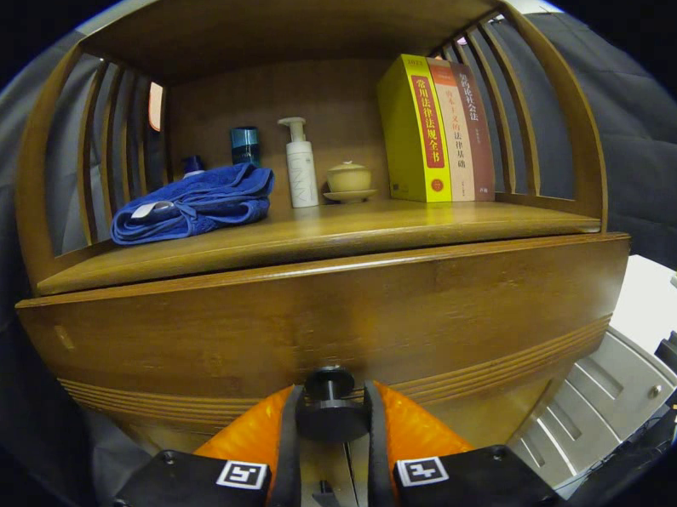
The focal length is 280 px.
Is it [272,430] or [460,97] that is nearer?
[272,430]

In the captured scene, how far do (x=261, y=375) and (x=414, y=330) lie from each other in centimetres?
9.7

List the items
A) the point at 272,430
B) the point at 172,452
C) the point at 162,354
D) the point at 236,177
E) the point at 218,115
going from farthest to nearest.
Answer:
1. the point at 218,115
2. the point at 236,177
3. the point at 162,354
4. the point at 272,430
5. the point at 172,452

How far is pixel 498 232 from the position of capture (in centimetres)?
17.4

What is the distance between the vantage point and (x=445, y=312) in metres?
0.155

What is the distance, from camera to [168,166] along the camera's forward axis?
0.453 metres

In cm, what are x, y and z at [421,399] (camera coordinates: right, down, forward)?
(5.7, 11.1, 15.7)

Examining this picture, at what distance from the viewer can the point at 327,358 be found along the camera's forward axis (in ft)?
0.490

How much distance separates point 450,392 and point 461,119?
0.393 m

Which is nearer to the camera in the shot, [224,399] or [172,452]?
[172,452]

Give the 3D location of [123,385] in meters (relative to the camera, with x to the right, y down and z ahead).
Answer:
(-0.167, 0.111, 0.142)

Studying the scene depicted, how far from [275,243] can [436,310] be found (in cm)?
10.5

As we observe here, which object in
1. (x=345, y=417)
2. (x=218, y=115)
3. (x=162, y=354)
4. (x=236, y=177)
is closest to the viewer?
(x=345, y=417)

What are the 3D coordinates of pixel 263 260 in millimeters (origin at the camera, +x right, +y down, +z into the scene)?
(-44, 4, 160)

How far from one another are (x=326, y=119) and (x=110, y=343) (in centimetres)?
51.8

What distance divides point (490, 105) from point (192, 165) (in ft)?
1.702

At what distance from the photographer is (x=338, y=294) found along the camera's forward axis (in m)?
0.145

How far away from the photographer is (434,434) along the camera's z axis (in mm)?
79

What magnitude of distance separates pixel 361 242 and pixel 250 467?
137 millimetres

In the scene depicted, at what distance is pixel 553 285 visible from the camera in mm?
166

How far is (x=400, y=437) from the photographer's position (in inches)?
3.16

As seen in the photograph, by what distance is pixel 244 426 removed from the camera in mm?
89
